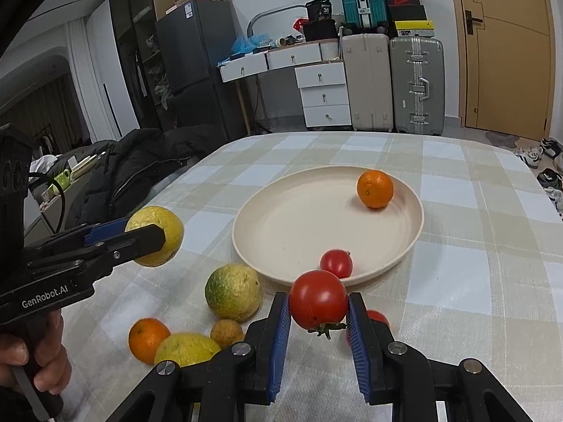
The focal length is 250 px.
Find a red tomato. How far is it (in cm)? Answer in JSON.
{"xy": [318, 295], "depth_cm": 11.0}
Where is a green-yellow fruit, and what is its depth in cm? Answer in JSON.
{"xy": [233, 290], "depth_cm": 17.2}
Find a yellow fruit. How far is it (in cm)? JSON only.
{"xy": [158, 216], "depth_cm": 15.9}
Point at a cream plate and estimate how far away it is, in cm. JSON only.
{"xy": [311, 212], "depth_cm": 29.5}
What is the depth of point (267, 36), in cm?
174.3
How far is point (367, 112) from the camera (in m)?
1.614
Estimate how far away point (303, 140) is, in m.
0.513
